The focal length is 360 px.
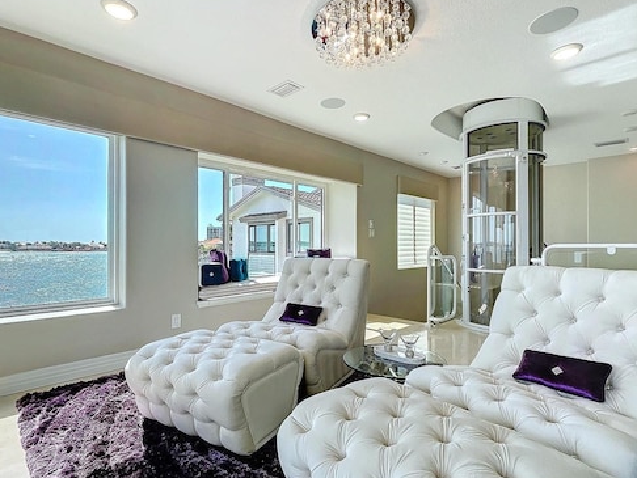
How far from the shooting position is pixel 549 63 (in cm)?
275

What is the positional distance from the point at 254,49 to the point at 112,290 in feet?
7.35

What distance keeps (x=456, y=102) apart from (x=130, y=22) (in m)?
2.80

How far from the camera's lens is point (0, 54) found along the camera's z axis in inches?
94.9

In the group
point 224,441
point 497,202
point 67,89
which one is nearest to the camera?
point 224,441

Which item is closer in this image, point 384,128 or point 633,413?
point 633,413

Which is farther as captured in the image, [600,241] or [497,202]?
[600,241]

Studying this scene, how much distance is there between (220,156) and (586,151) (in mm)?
5386

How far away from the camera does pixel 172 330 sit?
3295 millimetres

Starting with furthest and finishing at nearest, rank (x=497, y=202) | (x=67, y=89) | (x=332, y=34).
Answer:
(x=497, y=202) > (x=67, y=89) > (x=332, y=34)

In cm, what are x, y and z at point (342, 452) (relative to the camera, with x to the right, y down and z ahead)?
(7, 64, 107)

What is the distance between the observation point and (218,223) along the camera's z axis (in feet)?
13.1

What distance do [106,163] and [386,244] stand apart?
3.93m

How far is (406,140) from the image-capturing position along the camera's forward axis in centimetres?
484

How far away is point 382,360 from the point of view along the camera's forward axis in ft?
6.87

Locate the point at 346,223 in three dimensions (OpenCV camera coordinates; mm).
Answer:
(410, -226, 5205)

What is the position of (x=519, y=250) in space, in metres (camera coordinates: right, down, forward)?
(2.23, 0.13, 3.95)

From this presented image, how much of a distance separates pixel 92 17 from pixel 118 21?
15cm

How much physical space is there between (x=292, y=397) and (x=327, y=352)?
0.40 m

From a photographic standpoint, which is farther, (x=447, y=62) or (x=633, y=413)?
(x=447, y=62)

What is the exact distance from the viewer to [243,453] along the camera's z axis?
1660 millimetres

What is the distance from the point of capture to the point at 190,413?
1743mm

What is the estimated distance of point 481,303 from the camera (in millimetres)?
4329
